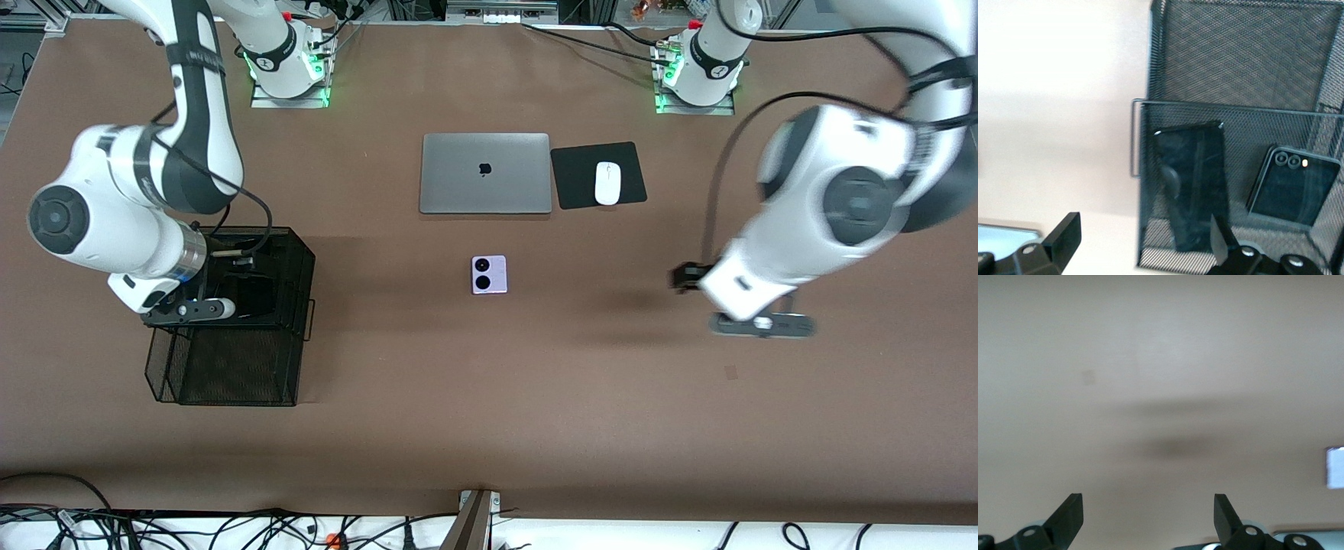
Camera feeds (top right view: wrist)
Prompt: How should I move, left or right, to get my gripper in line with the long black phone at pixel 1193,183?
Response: Right, as far as I can tell.

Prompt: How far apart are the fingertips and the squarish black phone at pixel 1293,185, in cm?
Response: Distance is 16.1 cm.

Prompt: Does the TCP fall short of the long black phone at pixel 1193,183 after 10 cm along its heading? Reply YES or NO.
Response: NO

